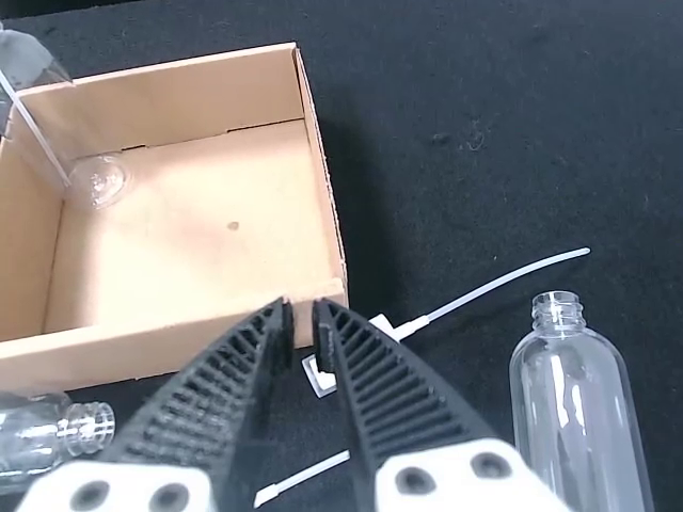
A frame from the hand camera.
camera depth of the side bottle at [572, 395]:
173 mm
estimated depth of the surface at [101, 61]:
345 mm
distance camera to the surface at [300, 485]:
199 mm
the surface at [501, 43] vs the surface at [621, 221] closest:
The surface at [621, 221]
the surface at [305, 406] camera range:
215 mm
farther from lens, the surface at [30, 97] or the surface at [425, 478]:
The surface at [30, 97]
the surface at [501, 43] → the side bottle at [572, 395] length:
235 mm
